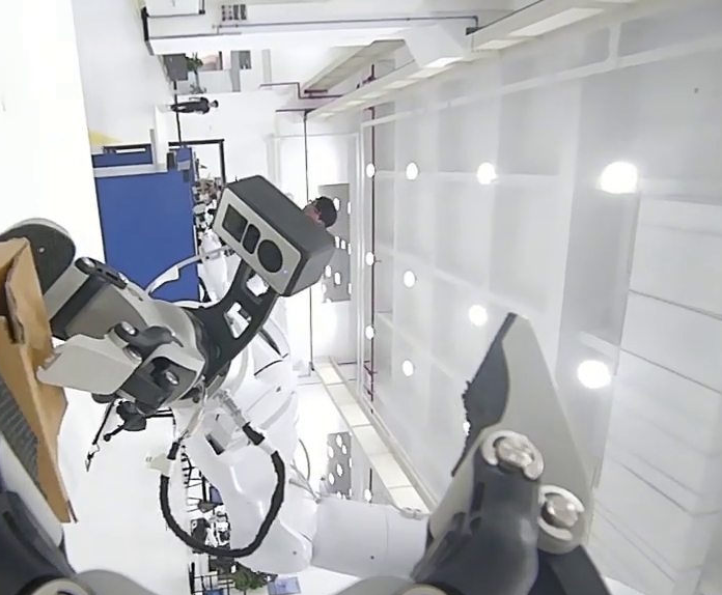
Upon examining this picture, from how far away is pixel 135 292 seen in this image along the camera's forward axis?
26.2 cm

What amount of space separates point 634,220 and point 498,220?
1.22 metres

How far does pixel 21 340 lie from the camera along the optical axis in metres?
0.14

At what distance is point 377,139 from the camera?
699.0 centimetres

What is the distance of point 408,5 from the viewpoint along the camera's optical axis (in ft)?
16.94

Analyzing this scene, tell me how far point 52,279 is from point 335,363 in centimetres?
703.9

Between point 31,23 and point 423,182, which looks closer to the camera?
point 31,23

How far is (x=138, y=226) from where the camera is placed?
3.801 feet

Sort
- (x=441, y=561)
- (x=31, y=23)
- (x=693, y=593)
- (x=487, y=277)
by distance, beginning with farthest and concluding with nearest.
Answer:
(x=487, y=277) → (x=693, y=593) → (x=31, y=23) → (x=441, y=561)

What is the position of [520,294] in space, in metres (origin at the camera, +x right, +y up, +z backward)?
(1.473, 0.026, -5.161)

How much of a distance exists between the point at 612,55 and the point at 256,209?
4773 mm

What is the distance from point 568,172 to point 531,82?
929 mm

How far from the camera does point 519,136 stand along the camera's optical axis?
16.478 feet

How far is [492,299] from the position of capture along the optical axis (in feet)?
17.82

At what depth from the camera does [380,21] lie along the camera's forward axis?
17.013 feet

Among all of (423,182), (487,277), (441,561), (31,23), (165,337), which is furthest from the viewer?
(423,182)

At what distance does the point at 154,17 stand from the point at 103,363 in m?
6.51

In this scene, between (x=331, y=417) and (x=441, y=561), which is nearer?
(x=441, y=561)

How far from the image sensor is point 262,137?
637.8 cm

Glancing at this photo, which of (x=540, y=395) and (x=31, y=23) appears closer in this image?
(x=540, y=395)

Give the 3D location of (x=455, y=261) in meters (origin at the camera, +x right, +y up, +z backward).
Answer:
(1.025, 0.398, -5.908)

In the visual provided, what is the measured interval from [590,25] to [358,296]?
159.52 inches

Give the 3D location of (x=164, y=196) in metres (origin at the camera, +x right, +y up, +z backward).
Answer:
(-0.477, 0.252, -1.156)
